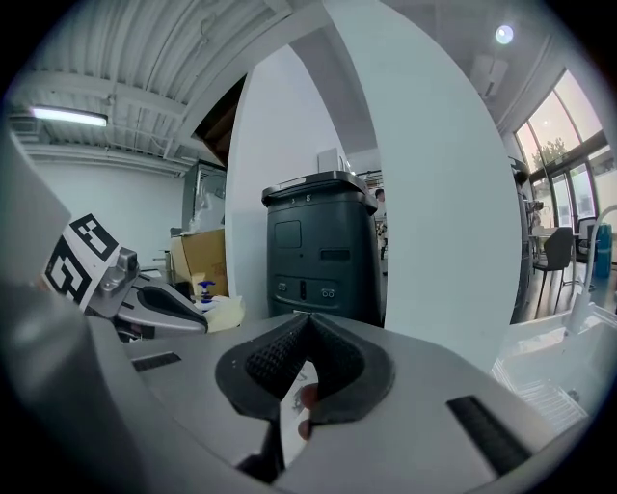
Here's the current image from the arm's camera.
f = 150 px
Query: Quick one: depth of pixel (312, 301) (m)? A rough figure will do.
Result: That's 0.61 m.
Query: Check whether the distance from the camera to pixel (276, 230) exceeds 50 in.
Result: no
